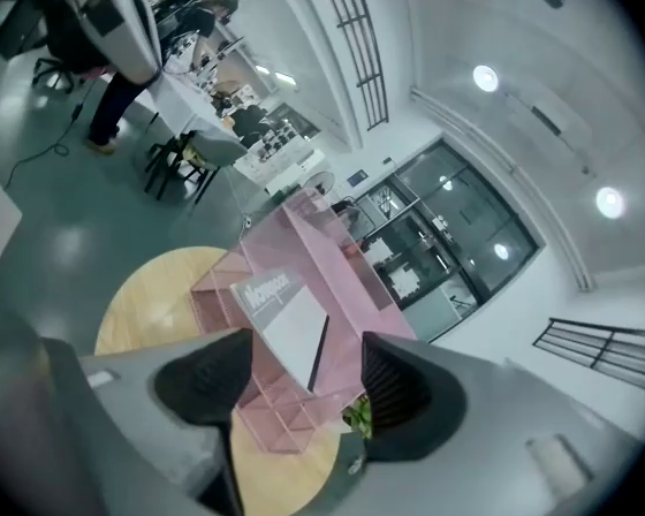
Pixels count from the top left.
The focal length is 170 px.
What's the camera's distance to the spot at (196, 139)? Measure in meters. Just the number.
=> 0.86
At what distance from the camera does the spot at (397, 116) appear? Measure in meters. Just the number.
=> 3.51
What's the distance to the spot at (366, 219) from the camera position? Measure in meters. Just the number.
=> 3.68
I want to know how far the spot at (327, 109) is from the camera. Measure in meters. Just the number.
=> 3.25
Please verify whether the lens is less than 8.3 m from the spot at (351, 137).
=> Yes.
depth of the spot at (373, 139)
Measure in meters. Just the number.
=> 3.68
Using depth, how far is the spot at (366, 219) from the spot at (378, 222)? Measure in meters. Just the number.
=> 0.28
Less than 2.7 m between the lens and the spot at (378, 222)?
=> No.
